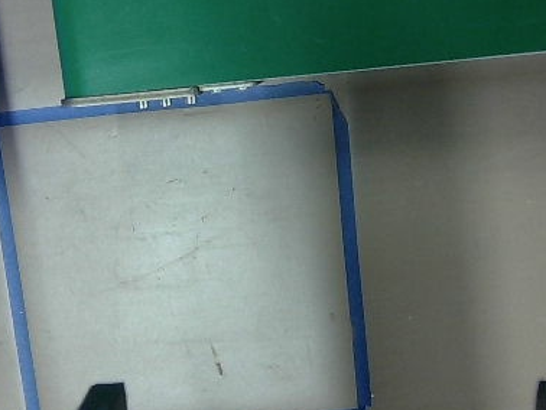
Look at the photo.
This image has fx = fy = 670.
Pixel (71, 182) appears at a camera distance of 467 mm.
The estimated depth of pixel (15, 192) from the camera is 470 mm.
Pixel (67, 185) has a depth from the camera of 468 mm.
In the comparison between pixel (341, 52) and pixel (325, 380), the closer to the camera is pixel (341, 52).
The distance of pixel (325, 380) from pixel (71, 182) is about 228 mm.
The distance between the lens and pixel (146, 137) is 460 mm.
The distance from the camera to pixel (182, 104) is 452 mm.
